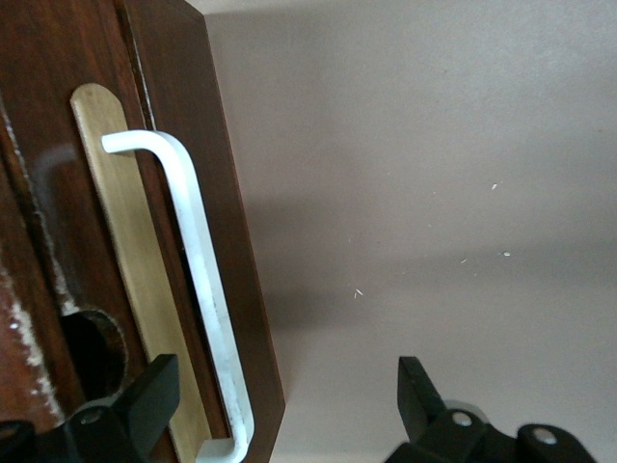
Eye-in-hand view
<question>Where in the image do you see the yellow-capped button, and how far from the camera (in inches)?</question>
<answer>no yellow-capped button in view</answer>
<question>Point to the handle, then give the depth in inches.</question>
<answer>(198, 280), 6.4 inches</answer>
